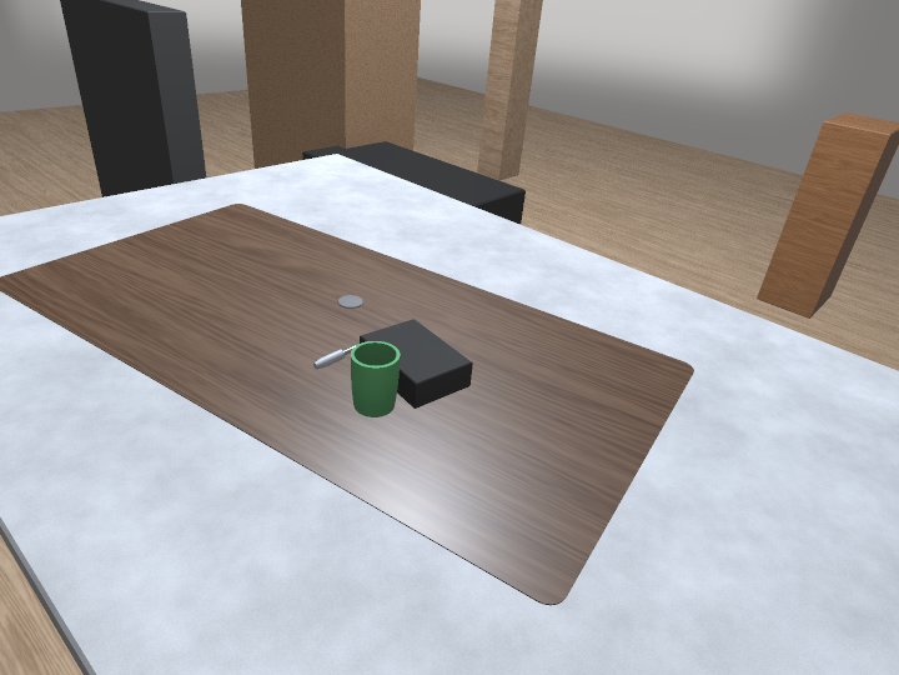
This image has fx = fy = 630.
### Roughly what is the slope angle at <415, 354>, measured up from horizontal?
0°

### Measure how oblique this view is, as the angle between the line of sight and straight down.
59°

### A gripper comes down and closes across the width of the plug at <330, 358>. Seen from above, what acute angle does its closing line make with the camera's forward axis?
48°

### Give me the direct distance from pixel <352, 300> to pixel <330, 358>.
0.106 m

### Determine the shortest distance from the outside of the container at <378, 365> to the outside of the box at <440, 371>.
0.005 m

